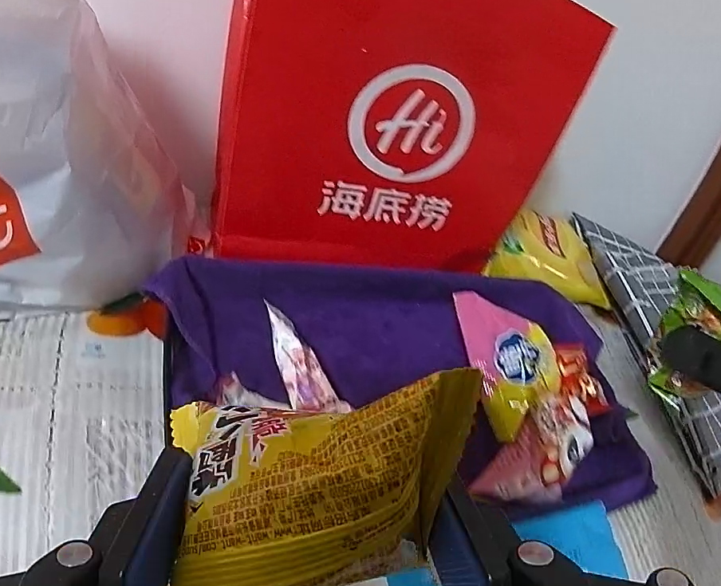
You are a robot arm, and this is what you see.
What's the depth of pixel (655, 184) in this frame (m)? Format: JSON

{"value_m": 0.582}

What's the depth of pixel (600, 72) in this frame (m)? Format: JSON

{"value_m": 0.443}

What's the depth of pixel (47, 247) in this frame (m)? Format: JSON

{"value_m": 0.238}

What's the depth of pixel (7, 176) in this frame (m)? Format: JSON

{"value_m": 0.198}

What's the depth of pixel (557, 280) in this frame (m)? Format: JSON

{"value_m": 0.458}

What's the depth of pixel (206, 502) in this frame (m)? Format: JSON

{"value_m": 0.091}

